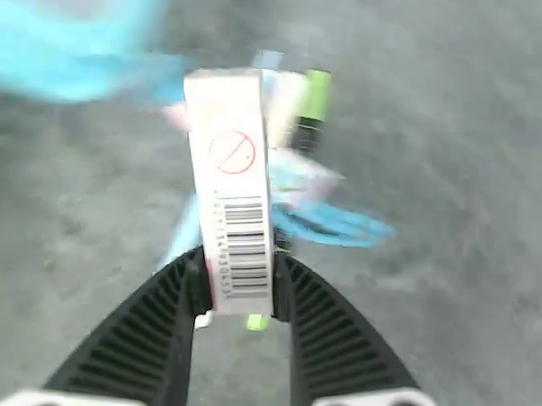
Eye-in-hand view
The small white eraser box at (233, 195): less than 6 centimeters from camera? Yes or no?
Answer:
No
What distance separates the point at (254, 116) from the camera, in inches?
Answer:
About 4.2 inches.
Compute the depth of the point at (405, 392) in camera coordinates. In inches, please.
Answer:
Maybe 3.0 inches.
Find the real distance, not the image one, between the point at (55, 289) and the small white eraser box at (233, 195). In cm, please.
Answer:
Estimated: 16.0 centimeters.
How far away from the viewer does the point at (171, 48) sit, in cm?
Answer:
22.4 centimeters or so.
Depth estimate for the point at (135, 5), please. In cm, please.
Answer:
Maybe 22.0 centimeters.
